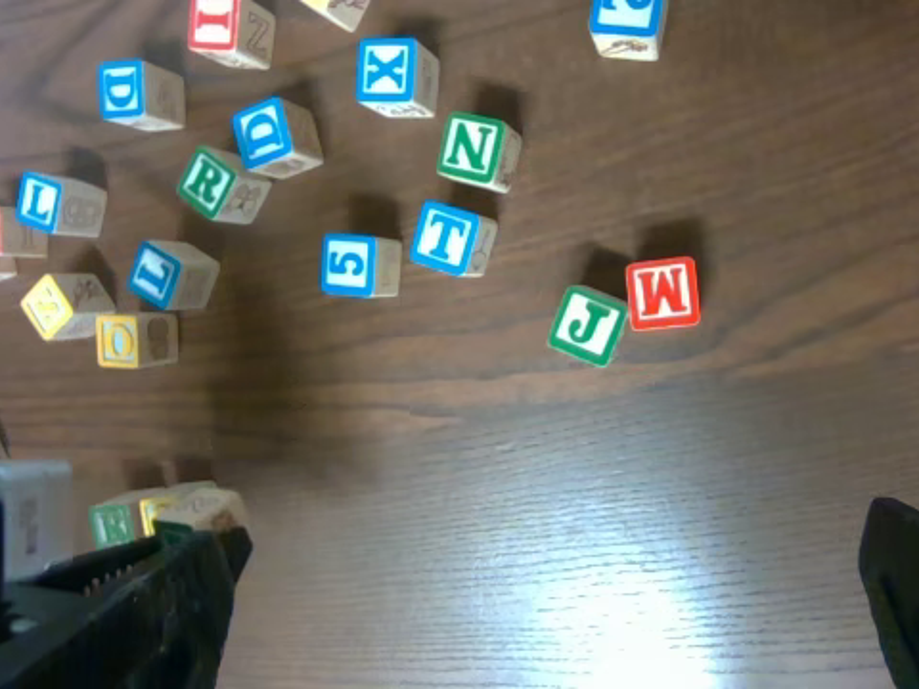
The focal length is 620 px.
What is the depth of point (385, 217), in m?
0.338
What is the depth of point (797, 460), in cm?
29.6
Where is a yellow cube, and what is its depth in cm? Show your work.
Pixel: (66, 299)
Edges: (67, 274), (67, 339)
Size in the image = 339 − 274 = 65 px
Physical size ≈ 3.9 cm
Depth = focal length × physical size / size in the image = 620 × 3.9 / 65 = 37.2 cm
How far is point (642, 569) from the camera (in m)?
0.320
